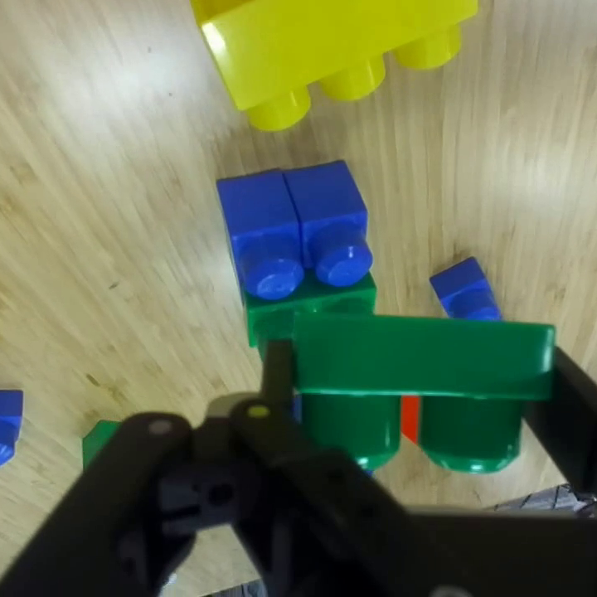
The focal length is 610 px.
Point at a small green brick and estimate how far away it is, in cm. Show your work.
Pixel: (317, 297)
Edges: (246, 321), (374, 282)
Apparent size = √((374 − 246)² + (321 − 282)²) = 134 px
Actual size ≈ 6.2 cm
Depth = focal length × actual size ÷ apparent size = 610 × 6.2 ÷ 134 = 28.2 cm
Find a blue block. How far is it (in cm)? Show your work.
Pixel: (328, 201)
Edges: (301, 232), (366, 218)
Apparent size = √((366 − 301)² + (232 − 218)²) = 66 px
Actual size ≈ 3.0 cm
Depth = focal length × actual size ÷ apparent size = 610 × 3.0 ÷ 66 = 27.7 cm
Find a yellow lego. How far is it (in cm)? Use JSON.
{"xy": [288, 44], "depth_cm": 20.8}
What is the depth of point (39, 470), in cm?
45.8
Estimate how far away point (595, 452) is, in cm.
13.1
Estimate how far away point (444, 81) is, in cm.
27.4
